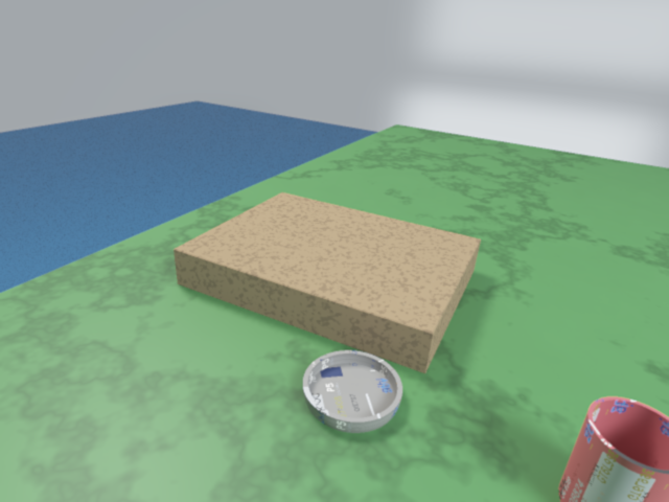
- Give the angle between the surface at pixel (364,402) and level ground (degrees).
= 0
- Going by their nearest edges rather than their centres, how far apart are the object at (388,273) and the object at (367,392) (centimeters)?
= 1.2
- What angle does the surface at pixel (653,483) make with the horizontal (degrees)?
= 89
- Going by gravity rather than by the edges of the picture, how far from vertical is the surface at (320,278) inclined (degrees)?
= 90
